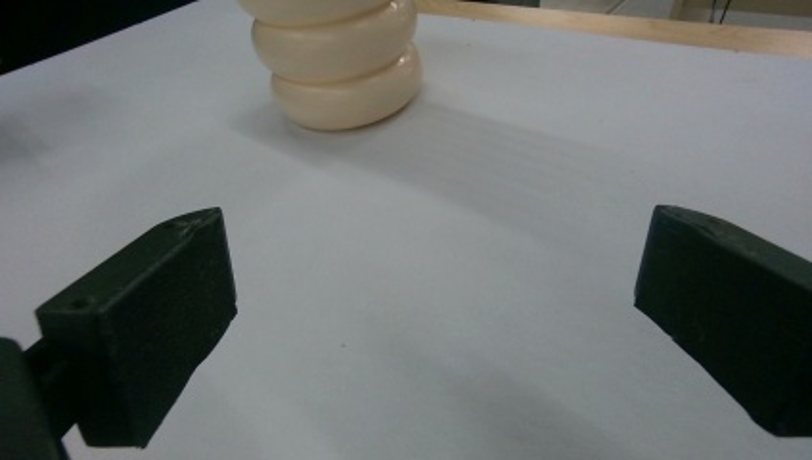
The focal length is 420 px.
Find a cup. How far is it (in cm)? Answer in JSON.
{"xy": [336, 66], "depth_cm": 23.4}
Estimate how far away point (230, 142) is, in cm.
27.8
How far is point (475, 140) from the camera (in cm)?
24.1
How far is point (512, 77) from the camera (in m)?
0.292
